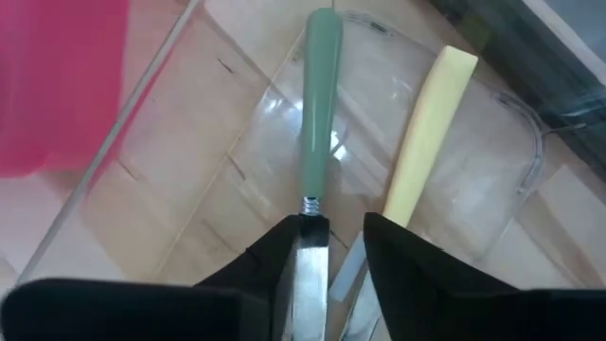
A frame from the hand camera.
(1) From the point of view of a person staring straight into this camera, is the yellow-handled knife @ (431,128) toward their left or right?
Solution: Left
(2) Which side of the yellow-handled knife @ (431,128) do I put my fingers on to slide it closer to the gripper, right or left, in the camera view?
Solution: Right
